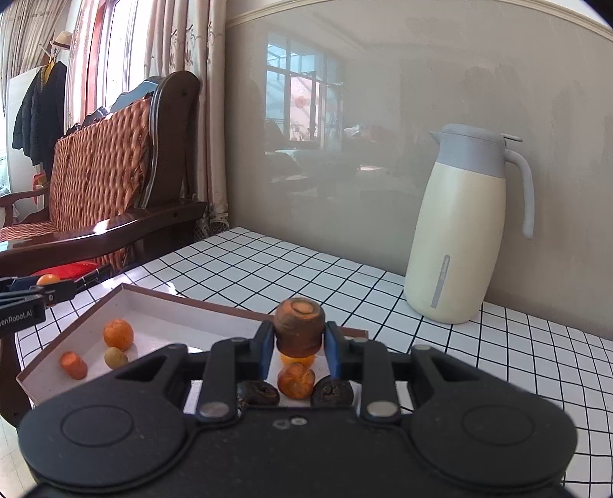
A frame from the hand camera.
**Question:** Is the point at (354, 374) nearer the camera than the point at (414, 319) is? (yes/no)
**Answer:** yes

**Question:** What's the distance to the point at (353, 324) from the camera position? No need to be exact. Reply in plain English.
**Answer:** It's 0.38 m away.

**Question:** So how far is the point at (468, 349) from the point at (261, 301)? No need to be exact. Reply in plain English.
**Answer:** Best guess: 0.30 m.

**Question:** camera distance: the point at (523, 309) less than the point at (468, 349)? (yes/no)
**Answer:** no

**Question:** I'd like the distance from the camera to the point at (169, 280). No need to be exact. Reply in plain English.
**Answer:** The depth is 0.45 m.

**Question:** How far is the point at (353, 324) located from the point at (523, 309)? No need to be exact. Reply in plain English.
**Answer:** It comes to 0.34 m.

